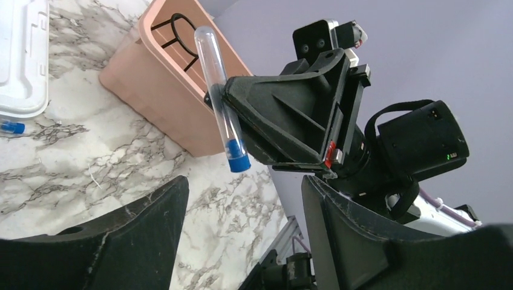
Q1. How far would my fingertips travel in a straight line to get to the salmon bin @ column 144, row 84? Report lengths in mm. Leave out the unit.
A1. 327

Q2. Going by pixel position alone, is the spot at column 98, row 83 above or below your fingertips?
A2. above

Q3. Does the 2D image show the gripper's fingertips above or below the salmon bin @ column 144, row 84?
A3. below

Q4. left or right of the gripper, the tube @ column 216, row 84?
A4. left

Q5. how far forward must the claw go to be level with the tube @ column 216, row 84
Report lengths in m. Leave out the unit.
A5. 0.041

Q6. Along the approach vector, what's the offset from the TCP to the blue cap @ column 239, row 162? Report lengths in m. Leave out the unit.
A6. 0.011

